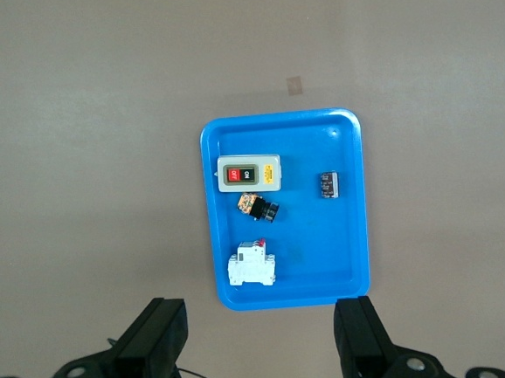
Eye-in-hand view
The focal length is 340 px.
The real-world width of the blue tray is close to 25.9 cm.
